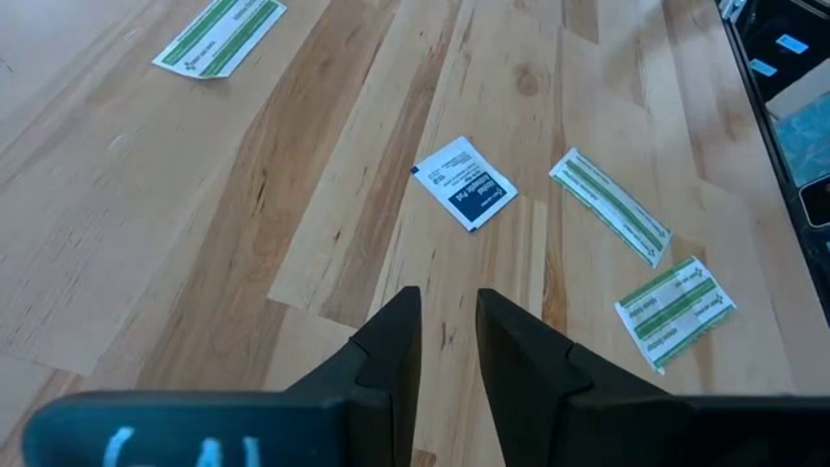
Measured from the camera, the square packet near (467, 183) is 0.25 m away.
From the image, the width of the square packet near (467, 183) is estimated at 0.05 m.
